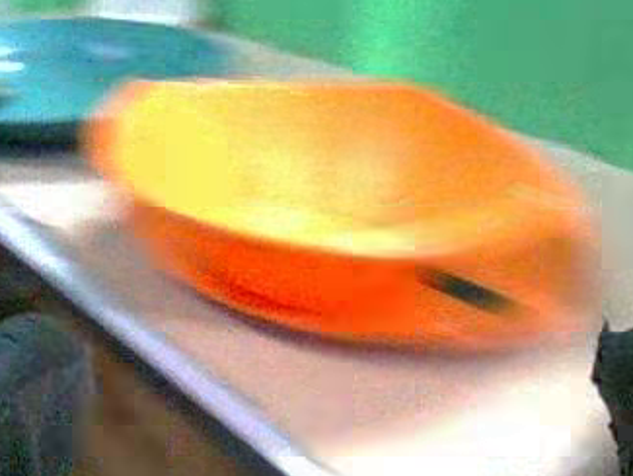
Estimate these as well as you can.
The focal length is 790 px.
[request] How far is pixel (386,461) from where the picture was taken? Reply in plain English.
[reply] Looking through the camera, pixel (386,461) is about 0.265 m away.
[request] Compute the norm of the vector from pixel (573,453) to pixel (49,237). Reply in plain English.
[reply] The straight-line distance between pixel (573,453) and pixel (49,237) is 0.259 m.
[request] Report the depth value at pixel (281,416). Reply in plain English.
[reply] The range from the camera to pixel (281,416) is 0.281 m.
